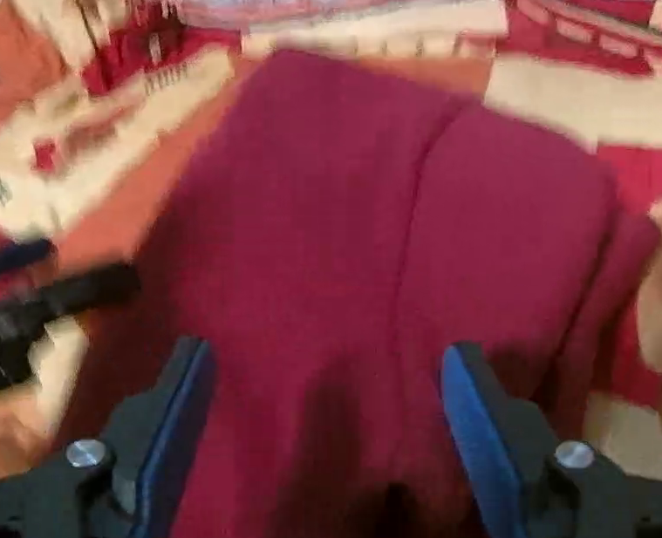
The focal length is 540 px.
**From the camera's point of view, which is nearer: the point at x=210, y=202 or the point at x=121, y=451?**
The point at x=121, y=451 sits closer.

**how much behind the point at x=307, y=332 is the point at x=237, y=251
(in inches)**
It's 1.2 inches farther away.

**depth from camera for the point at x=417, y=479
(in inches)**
5.2 inches from the camera.

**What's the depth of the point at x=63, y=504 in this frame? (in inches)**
Looks like 2.6 inches.

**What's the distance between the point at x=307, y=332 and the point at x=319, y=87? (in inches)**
~5.2 inches

